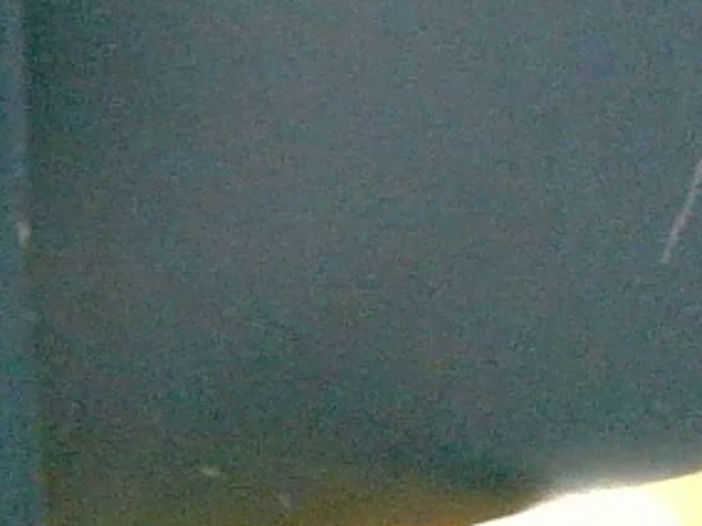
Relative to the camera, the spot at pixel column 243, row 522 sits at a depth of six centimetres.
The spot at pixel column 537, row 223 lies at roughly six centimetres from the camera.
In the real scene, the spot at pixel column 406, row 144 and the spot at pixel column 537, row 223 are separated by one centimetre, point to point.
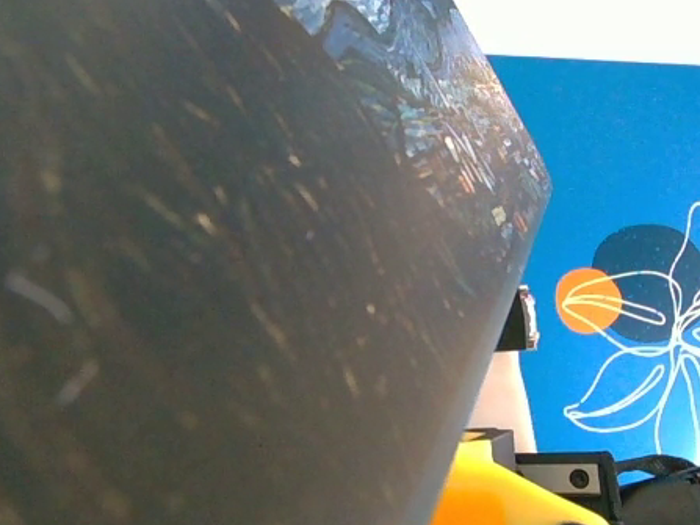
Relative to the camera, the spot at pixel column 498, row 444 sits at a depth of sixteen centimetres.
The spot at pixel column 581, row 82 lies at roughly fifty-nine centimetres from the camera.
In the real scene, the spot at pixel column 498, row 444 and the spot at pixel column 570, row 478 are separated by five centimetres, point to point.
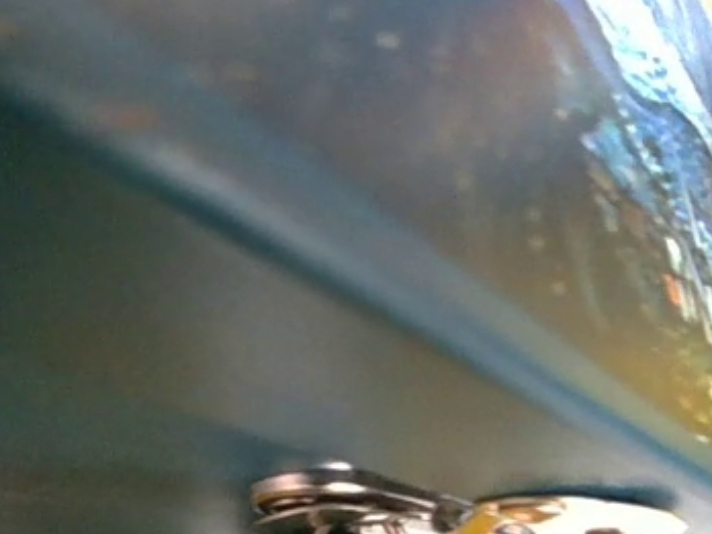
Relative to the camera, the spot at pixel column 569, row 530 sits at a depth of seven centimetres.
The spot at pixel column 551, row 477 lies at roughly six centimetres from the camera.
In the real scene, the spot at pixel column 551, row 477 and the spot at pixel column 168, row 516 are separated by four centimetres, point to point.
